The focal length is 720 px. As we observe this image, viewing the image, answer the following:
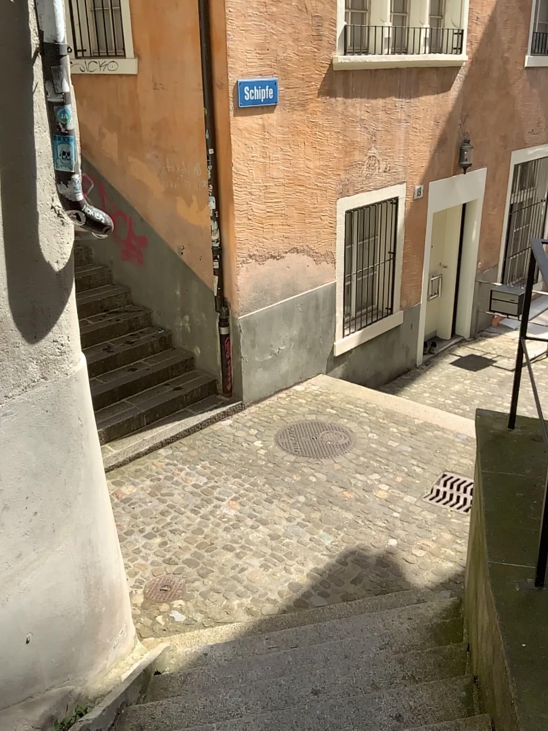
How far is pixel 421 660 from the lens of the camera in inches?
116

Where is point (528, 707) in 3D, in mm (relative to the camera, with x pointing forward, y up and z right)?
(1928, -927, 691)

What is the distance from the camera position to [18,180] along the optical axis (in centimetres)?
215

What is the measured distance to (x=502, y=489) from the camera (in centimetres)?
291

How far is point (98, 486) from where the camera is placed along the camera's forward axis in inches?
114

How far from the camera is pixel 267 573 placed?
4778mm

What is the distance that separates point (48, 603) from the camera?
8.68 feet

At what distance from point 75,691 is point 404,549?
2666 mm

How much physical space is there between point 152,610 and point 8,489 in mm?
2118

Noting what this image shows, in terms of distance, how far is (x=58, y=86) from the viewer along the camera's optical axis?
2134 millimetres

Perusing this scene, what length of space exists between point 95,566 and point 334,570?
2238mm

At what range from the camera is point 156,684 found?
320cm

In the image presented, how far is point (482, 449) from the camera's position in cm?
324

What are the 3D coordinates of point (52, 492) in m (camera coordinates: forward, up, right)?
(2.59, -0.46, -0.79)

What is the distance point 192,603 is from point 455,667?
1929 mm

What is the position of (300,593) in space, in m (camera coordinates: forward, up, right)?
(4.41, -1.40, 0.16)
